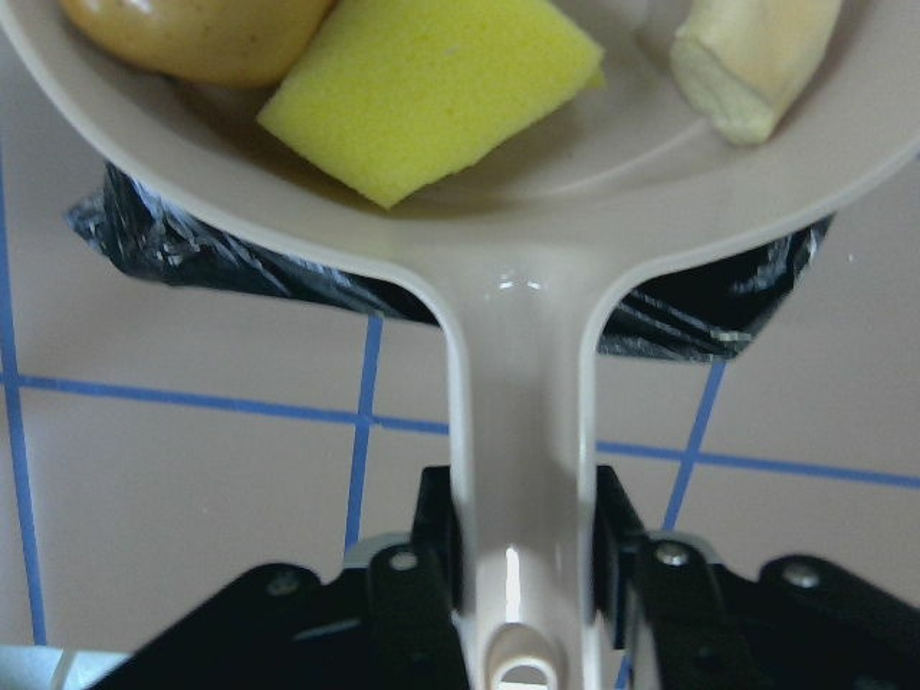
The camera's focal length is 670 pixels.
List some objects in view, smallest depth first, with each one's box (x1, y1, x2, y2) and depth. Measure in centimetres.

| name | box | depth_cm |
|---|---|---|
| yellow potato | [59, 0, 335, 88] | 16.2 |
| peeled banana piece | [670, 0, 842, 145] | 16.5 |
| yellow sponge | [259, 0, 602, 208] | 17.4 |

